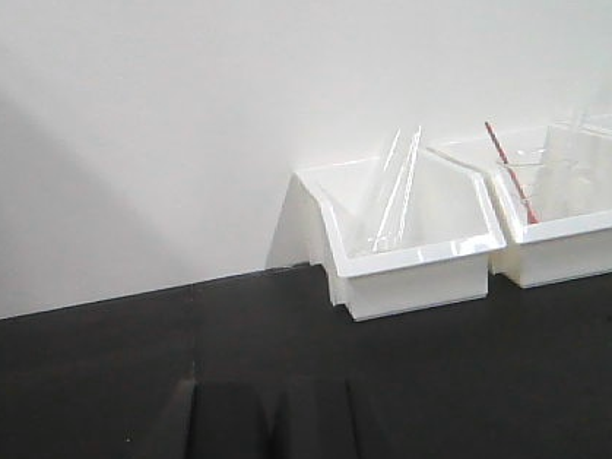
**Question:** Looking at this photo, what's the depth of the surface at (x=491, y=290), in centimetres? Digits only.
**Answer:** 71.2

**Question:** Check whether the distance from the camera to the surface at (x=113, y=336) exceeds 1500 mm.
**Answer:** No.

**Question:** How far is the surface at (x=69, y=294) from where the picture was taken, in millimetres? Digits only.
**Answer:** 850

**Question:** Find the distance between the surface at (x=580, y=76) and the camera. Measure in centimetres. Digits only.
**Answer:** 88.8

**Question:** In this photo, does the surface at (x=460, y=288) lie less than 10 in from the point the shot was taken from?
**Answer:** No.

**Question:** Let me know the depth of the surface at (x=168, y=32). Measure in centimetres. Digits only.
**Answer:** 79.9

